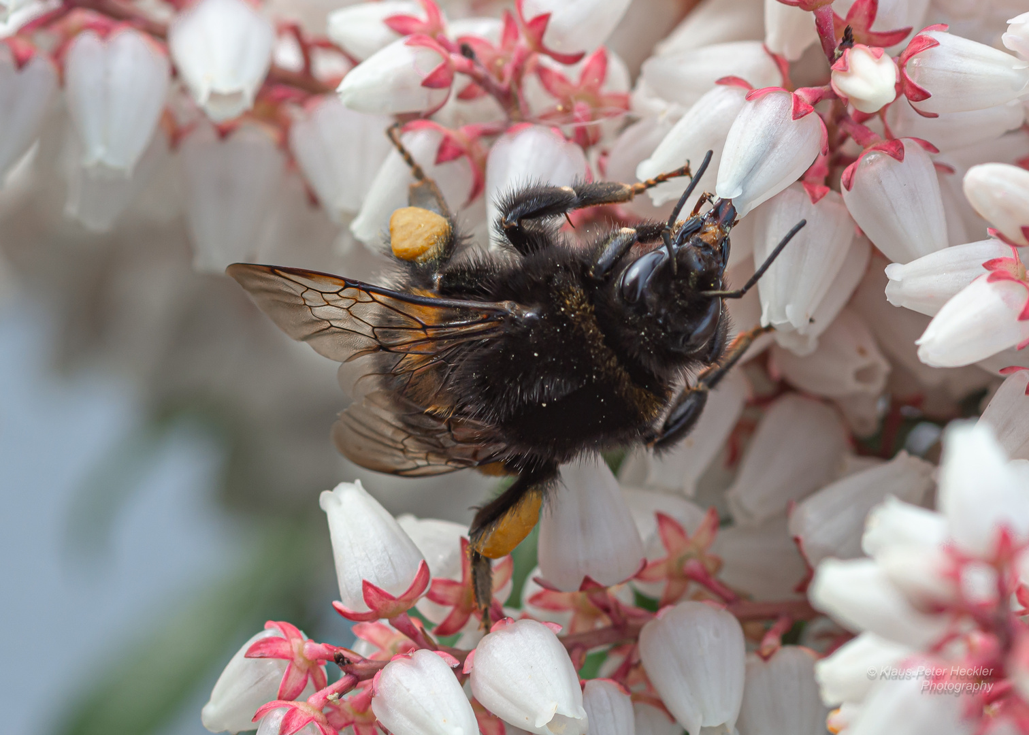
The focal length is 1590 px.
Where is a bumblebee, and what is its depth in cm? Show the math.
Location: (520, 341)
Edges: (293, 337), (799, 226)
Size in the image = √((799 − 293)² + (337 − 226)²) = 518 px
Real size ≈ 2.1 cm
Distance from the camera = focal length × real size / size in the image = 1590 × 2.1 / 518 = 6.4 cm
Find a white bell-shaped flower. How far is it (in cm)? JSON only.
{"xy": [229, 192], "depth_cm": 8.1}
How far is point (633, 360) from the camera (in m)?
0.062
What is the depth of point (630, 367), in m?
0.062
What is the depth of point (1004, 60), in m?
0.062
